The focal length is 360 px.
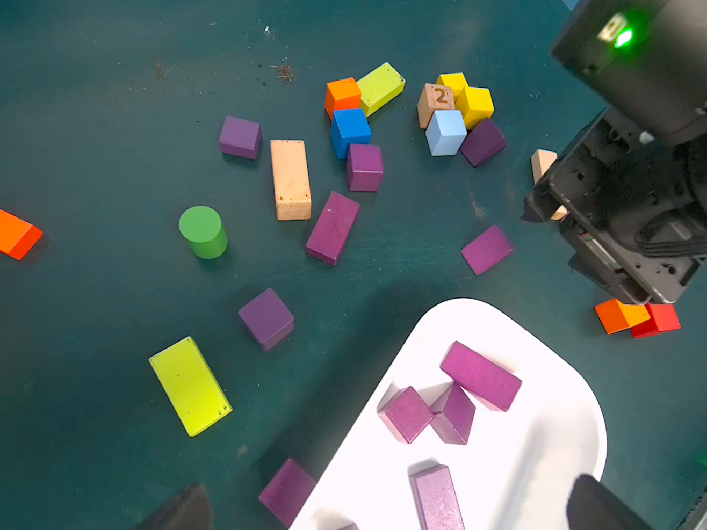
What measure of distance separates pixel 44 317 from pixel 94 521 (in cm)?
13.4

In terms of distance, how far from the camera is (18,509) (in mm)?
238

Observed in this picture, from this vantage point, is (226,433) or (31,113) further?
(31,113)

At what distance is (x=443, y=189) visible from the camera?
0.369 m

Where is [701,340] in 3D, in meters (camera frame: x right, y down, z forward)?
(0.385, 0.077, 0.359)

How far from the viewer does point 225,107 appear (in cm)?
36.0

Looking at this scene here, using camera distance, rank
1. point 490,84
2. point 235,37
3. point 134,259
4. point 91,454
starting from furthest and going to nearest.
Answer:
point 490,84 → point 235,37 → point 134,259 → point 91,454

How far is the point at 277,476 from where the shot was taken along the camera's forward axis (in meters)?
0.238

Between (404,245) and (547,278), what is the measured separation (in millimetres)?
155

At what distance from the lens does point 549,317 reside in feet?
1.110

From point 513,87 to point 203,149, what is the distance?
0.361 metres

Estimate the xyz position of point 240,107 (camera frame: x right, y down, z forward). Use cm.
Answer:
(-10.5, -14.0, 36.3)

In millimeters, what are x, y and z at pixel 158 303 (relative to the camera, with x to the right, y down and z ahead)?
(-147, 28, 291)

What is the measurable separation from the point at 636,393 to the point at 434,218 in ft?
0.840

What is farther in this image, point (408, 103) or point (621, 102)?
point (408, 103)

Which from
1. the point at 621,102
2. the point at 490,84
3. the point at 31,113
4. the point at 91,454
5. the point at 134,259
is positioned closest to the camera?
the point at 621,102

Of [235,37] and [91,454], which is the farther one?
[235,37]

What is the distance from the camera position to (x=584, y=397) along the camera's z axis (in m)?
0.250

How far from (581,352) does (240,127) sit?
0.376 metres

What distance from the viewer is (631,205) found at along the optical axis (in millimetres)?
172

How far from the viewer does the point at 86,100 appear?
340mm

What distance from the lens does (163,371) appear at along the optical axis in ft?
0.856

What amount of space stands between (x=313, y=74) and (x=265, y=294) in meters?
0.238
